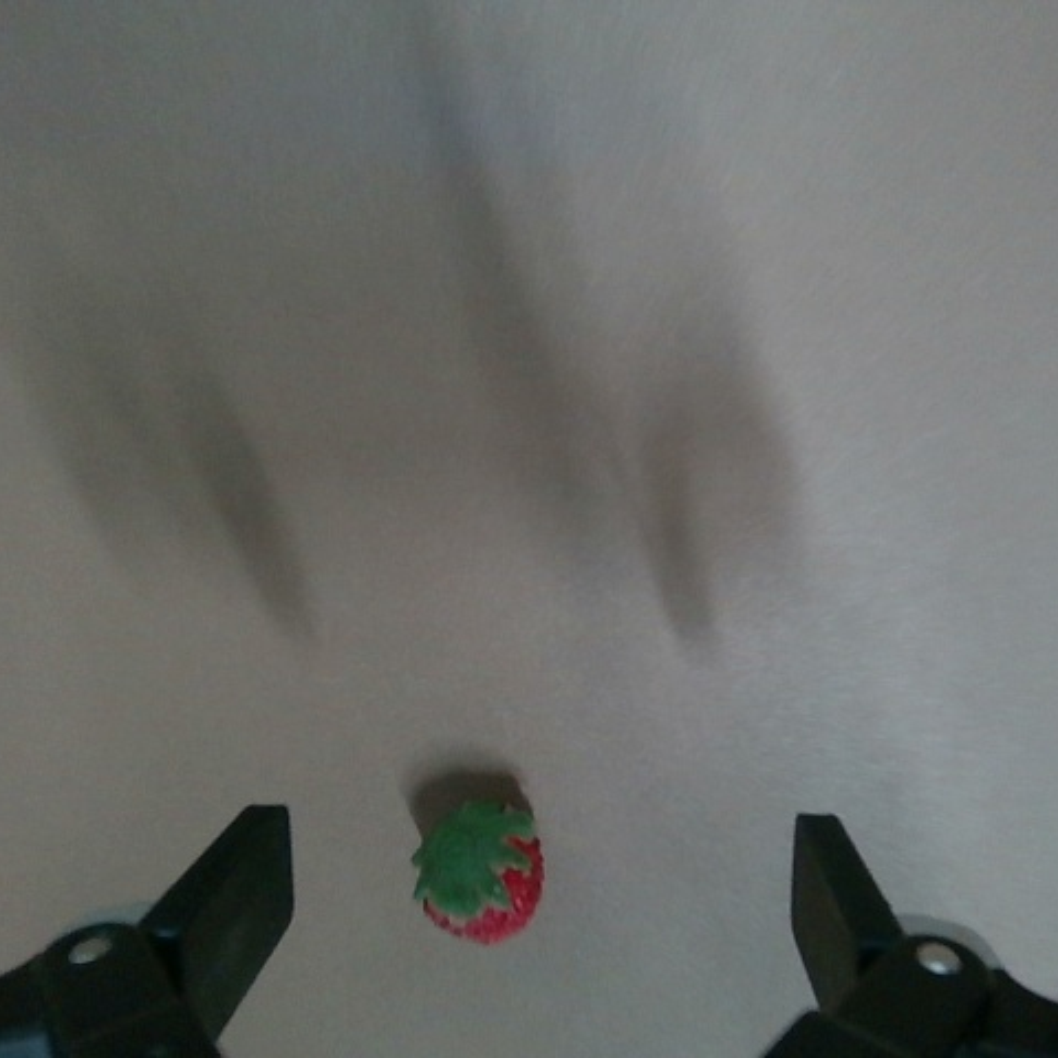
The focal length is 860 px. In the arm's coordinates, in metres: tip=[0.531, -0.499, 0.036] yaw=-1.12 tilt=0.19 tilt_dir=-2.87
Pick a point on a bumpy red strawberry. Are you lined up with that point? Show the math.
Bumpy red strawberry: at (481, 860)
Where the gripper would land: (561, 744)
Error right in the image ~ -0.017 m
Error up in the image ~ -0.017 m
Image right, in the arm's axes = (cos(yaw), sin(yaw)) = (cos(-1.12), sin(-1.12)) = (0.436, -0.900)
Image up, in the arm's axes = (-sin(yaw), cos(yaw)) = (0.900, 0.436)
Move = error right * image right + error up * image up = -0.017 * (0.436, -0.900) + (-0.017) * (0.900, 0.436) = (-0.023, 0.008) m
Goal = tip + move = (0.531, -0.499) + (-0.023, 0.008) = (0.508, -0.491) m
Distance to move = sqrt((-0.023)**2 + 0.008**2) = 0.024 m
Lined up (within 0.02 m)? 0.024 >= 0.02, so no
